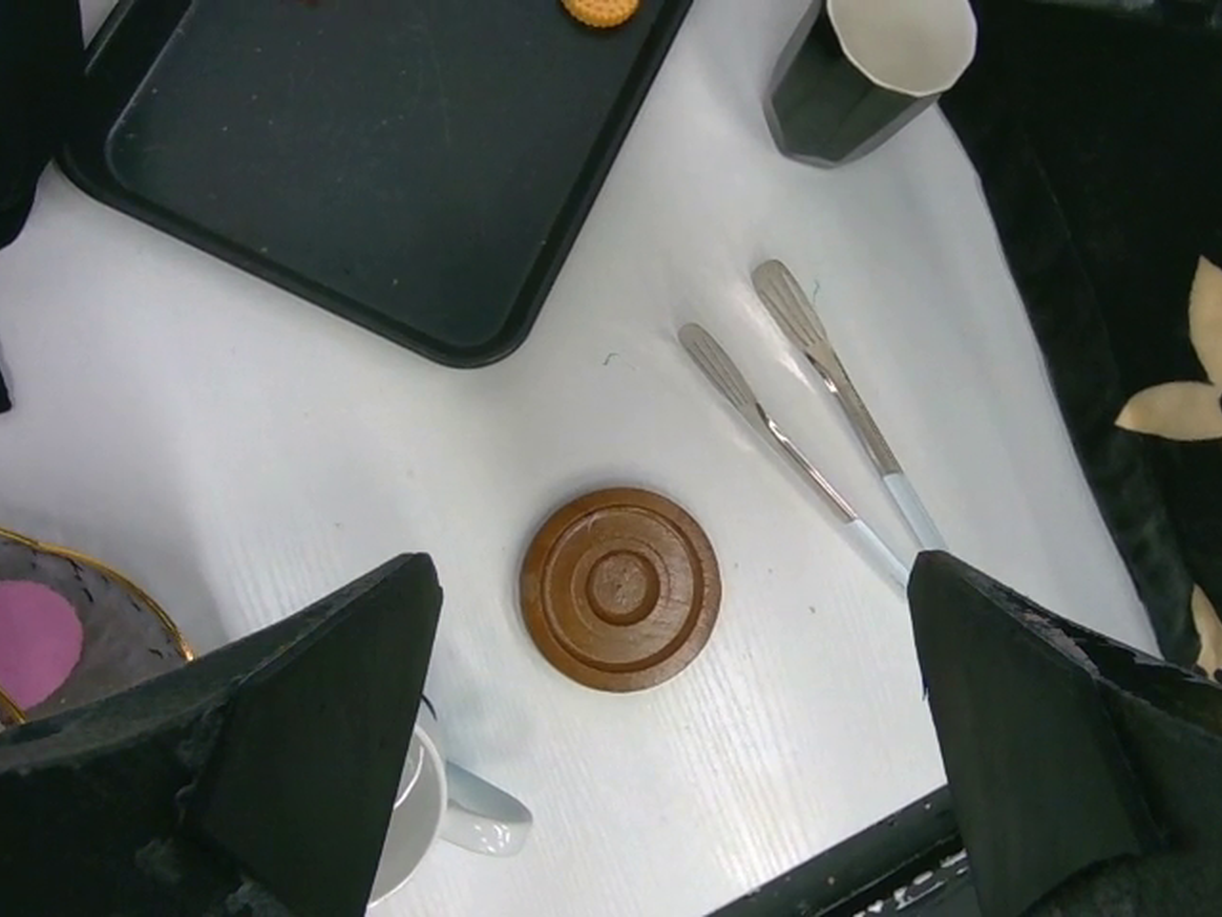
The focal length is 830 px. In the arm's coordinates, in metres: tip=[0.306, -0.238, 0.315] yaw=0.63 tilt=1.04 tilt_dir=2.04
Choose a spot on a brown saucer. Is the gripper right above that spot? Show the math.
Brown saucer: pixel (619, 587)
Going straight down, the gripper lands at: (529, 571)
Offset right in the picture ≈ 0.049 m
Offset up in the picture ≈ -0.009 m
Picture right, in the arm's axes = (cos(yaw), sin(yaw)) = (cos(0.63), sin(0.63)) = (0.808, 0.589)
Picture up, in the arm's axes = (-sin(yaw), cos(yaw)) = (-0.589, 0.808)
Move = offset right × picture right + offset up × picture up = 0.049 × (0.808, 0.589) + (-0.009) × (-0.589, 0.808) = (0.045, 0.022) m
New position = tip + move = (0.306, -0.238) + (0.045, 0.022) = (0.351, -0.216) m
Distance to move = √(0.045² + 0.022²) = 0.050 m
Lined up (within 0.02 m)? 0.050 ≥ 0.02, so no
